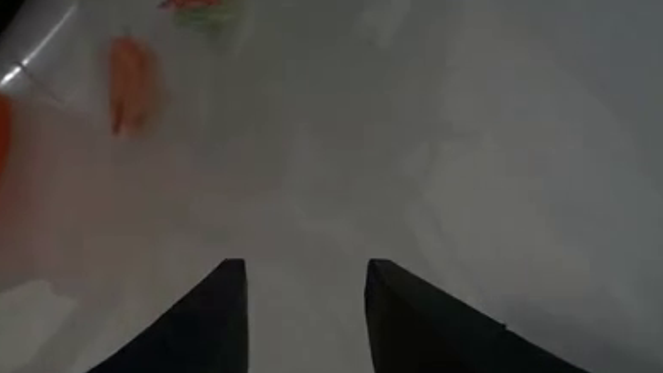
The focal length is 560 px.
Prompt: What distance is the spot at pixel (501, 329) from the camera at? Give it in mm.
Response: Close to 79 mm.

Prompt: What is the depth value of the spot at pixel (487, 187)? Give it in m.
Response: About 0.145 m.

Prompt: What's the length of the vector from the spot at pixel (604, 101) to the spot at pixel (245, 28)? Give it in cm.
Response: I'd say 13.2 cm.

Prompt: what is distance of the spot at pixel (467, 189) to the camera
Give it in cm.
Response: I'd say 14.8 cm.

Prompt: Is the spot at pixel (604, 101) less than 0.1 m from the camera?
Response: No

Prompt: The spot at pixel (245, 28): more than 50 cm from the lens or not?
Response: No

